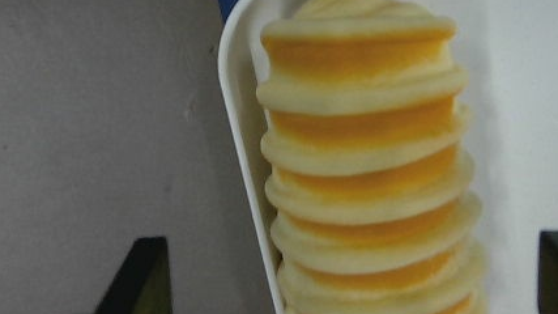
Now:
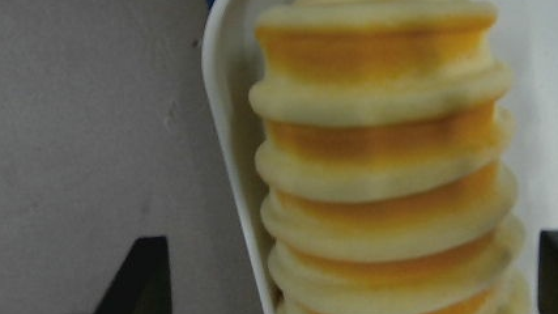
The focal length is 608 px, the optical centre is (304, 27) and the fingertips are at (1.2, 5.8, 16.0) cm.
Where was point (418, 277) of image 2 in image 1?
[391, 238]
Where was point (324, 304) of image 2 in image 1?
[317, 261]
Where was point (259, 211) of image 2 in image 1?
[263, 188]
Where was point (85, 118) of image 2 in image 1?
[119, 111]
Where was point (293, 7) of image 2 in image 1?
[291, 21]
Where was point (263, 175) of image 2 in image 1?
[267, 156]
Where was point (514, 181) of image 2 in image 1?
[471, 162]
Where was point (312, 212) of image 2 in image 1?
[307, 185]
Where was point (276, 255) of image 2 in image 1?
[277, 223]
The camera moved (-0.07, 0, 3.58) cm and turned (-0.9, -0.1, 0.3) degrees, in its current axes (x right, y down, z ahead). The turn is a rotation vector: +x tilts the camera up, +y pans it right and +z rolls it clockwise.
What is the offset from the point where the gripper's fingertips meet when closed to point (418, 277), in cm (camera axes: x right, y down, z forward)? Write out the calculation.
In image 1: (391, 238)
Lens distortion: small
Corrected for the turn = (391, 238) rotated by (0.9, 0.1, -0.3) degrees = (393, 227)
Shift in y = 227 − 277 = -50 px
Pixels from centre = 227 − 27 = 200 px
Depth = (focal length × move down − pixels from centre × move ahead) ÷ shift = (608 × 0 − 200 × 3.58) ÷ (-50) = (0 − 716) ÷ (-50) = -716 ÷ (-50) = 14.3 cm
Right of the camera = (x − centre x) × depth ÷ focal length = (418 − 304) × 14.3 ÷ 608 = 2.7 cm
Down from the camera = (y − centre y) × depth ÷ focal length = (277 − 27) × 14.3 ÷ 608 = 5.9 cm
From the fingertips = (right, down, depth) − fingertips = (2.7, 5.9, 14.3) − (1.2, 5.8, 16.0) = (1.5, 0.1, -1.7) cm
Would closing now pinch that exact spot? yes
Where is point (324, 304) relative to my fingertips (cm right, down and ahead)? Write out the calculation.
In image 1: (317, 261)
Lens distortion: small
Corrected for the turn = (317, 261) rotated by (0.9, 0.1, -0.3) degrees = (319, 250)
Shift in y = 250 − 304 = -54 px
Pixels from centre = 250 − 27 = 223 px
Depth = (focal length × move down − pixels from centre × move ahead) ÷ shift = (608 × 0 − 223 × 3.58) ÷ (-54) = (0 − 798.34) ÷ (-54) = -798.34 ÷ (-54) = 14.8 cm
Right of the camera = (x − centre x) × depth ÷ focal length = (324 − 304) × 14.8 ÷ 608 = 0.5 cm
Down from the camera = (y − centre y) × depth ÷ focal length = (304 − 27) × 14.8 ÷ 608 = 6.7 cm
From the fingertips = (right, down, depth) − fingertips = (0.5, 6.7, 14.8) − (1.2, 5.8, 16.0) = (-0.7, 0.9, -1.2) cm
Would closing now pinch that exact spot? yes
